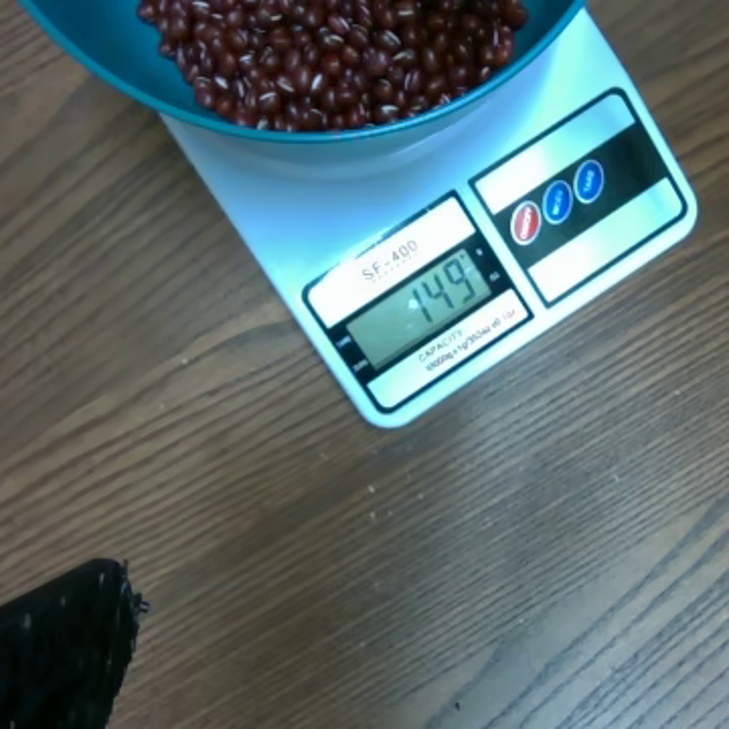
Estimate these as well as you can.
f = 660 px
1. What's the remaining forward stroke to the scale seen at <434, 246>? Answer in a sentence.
Along where the gripper points, the separation between its tips and the scale seen at <434, 246> is 167 millimetres.
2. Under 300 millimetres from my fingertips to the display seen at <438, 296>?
yes
